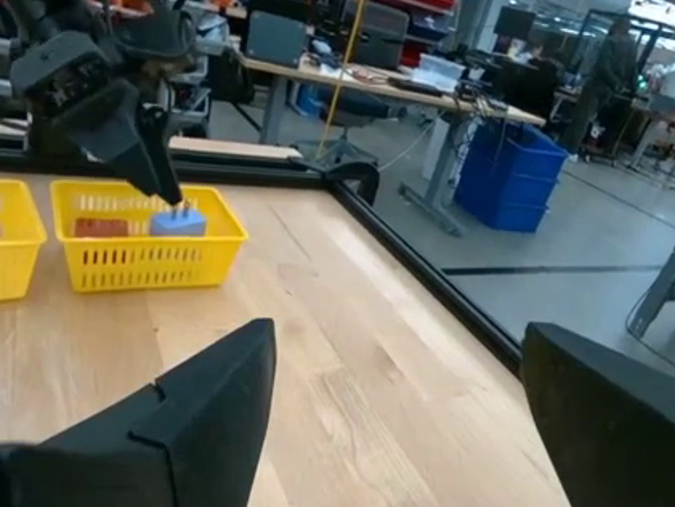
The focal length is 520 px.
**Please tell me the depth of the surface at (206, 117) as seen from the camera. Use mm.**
Maybe 2274 millimetres.

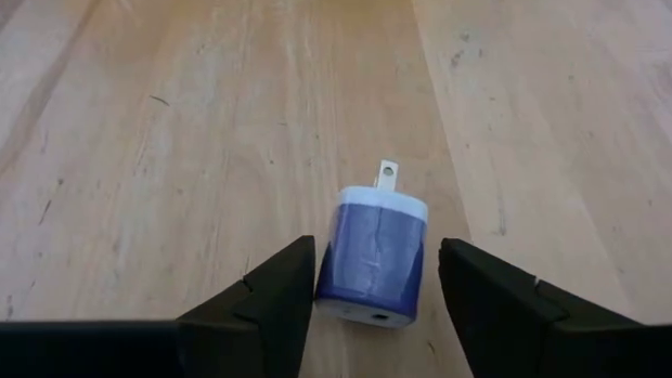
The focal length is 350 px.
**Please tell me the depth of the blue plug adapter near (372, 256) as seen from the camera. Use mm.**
Maybe 92 millimetres.

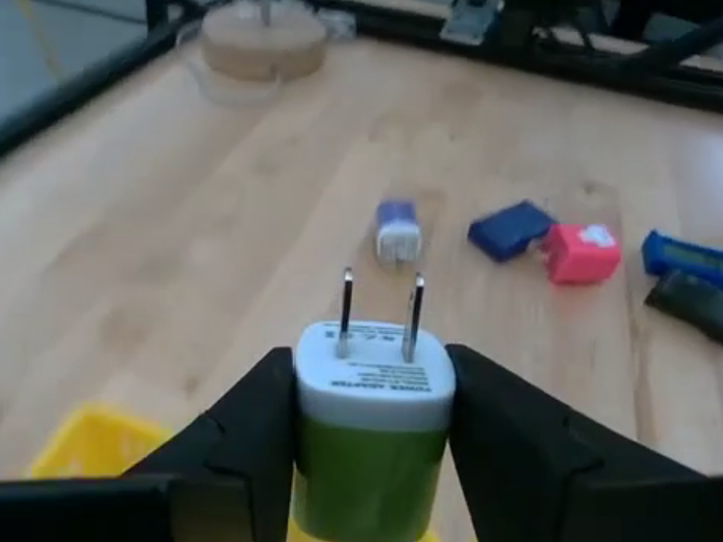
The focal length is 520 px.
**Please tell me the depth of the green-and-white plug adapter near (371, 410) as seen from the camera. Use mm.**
Maybe 87 millimetres.

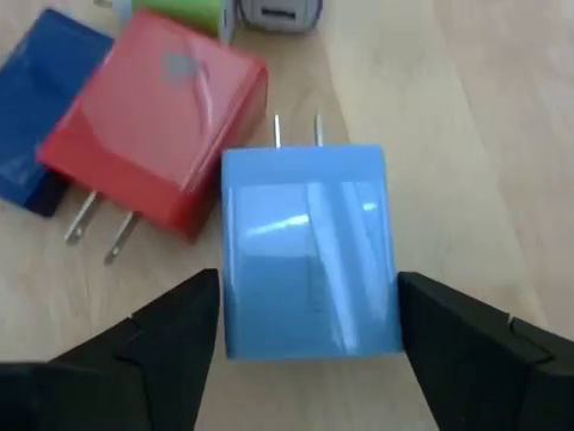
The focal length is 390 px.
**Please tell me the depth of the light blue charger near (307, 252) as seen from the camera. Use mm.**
Maybe 98 millimetres.

